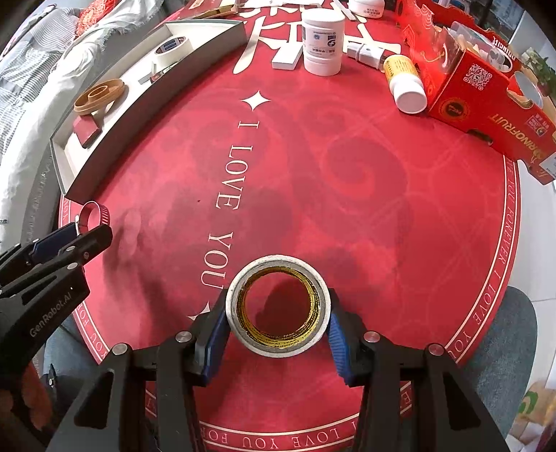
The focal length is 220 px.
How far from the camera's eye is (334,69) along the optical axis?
17.6cm

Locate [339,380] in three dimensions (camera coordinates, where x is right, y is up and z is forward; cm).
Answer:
(4.1, -10.2, 11.9)

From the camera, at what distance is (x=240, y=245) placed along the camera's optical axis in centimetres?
14.9

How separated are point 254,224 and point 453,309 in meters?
0.164

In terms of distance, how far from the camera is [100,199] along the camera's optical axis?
0.578 feet

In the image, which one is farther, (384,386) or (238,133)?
(238,133)

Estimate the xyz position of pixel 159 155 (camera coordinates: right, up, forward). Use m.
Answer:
(-0.109, 0.066, 0.178)

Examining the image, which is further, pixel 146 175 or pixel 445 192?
pixel 146 175

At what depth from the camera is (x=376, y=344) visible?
6.9 centimetres

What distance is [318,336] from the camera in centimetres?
9.1

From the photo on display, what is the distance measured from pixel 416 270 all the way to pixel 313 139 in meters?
0.125

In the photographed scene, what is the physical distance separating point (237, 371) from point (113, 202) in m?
0.186

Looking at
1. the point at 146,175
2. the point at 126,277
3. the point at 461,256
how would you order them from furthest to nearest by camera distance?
the point at 146,175
the point at 126,277
the point at 461,256

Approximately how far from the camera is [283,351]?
0.090 metres

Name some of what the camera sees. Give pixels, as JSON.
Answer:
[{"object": "red gift carton", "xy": [492, 80]}]

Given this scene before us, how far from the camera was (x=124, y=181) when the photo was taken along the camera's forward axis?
17.7cm

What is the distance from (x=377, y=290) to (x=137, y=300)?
7.12 inches

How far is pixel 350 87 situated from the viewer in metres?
0.178
